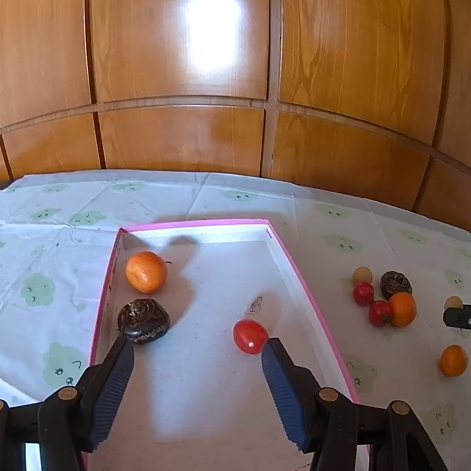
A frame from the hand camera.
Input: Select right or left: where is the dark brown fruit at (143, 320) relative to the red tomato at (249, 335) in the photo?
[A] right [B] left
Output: B
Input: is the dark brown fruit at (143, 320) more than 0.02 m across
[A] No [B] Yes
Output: B
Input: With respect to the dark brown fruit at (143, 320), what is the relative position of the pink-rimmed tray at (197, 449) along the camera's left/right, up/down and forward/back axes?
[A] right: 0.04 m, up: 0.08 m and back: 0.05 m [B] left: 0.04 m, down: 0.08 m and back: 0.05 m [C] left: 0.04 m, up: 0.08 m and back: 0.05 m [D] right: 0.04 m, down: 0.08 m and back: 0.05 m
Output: D
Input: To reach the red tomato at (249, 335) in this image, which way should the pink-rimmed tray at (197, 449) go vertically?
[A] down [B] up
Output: B
